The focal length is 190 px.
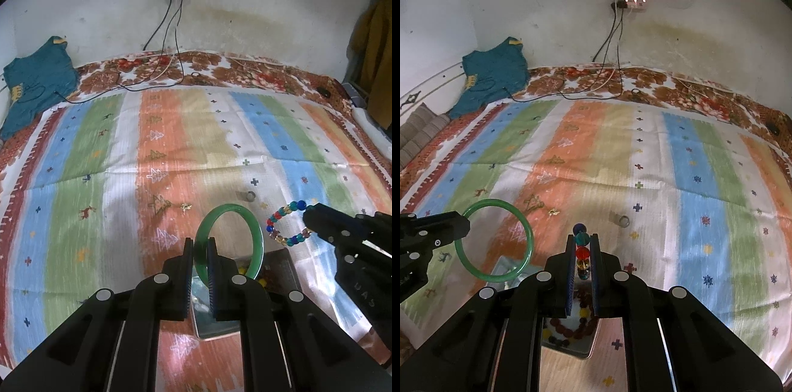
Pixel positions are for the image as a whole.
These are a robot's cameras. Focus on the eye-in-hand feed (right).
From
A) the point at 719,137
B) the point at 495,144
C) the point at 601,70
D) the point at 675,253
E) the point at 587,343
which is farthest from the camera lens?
the point at 601,70

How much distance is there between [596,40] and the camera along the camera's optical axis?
708 mm

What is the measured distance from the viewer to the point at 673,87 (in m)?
0.693

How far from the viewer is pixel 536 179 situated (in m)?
0.373

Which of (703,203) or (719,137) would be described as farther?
(719,137)

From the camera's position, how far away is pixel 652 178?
0.373 meters

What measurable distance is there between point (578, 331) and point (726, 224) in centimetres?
32.7

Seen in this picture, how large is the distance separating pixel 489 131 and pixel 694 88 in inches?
35.13

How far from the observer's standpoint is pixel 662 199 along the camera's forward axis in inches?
13.24

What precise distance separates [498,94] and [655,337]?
951 mm

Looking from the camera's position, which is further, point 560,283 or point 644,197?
point 644,197

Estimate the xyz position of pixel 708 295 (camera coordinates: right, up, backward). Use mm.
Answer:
(179, -155, -222)

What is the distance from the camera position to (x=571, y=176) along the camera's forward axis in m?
0.380

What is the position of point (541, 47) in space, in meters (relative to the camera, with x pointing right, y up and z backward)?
(-0.296, 0.847, -0.772)

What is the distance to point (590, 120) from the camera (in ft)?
1.713

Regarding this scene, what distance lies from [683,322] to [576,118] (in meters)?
0.566

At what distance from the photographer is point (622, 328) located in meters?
0.197
